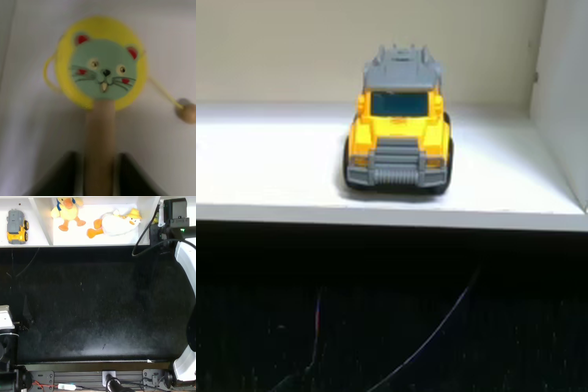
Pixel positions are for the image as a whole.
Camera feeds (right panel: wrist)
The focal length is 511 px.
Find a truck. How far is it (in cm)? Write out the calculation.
Location: (398, 125)
Endpoints: (395, 190), (405, 47)
Size in pixels = √((405 − 395)² + (190 − 47)²) = 143 px
True size ≈ 8.2 cm
Depth = focal length × true size ÷ size in pixels = 511 × 8.2 ÷ 143 = 29.3 cm
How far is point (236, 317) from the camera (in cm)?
35.9
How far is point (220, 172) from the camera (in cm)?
34.2
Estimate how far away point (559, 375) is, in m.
0.31
